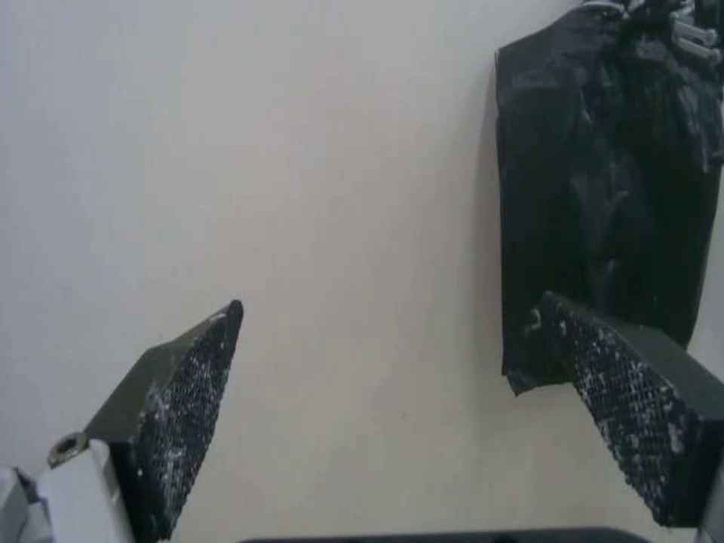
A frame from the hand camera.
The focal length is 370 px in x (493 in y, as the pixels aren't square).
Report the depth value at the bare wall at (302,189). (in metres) 0.472
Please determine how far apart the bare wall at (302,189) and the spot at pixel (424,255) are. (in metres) 0.172
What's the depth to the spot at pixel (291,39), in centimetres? 42.9
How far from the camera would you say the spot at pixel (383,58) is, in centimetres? 43.1
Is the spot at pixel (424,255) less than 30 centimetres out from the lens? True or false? false
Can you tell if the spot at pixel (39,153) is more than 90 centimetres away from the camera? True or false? false
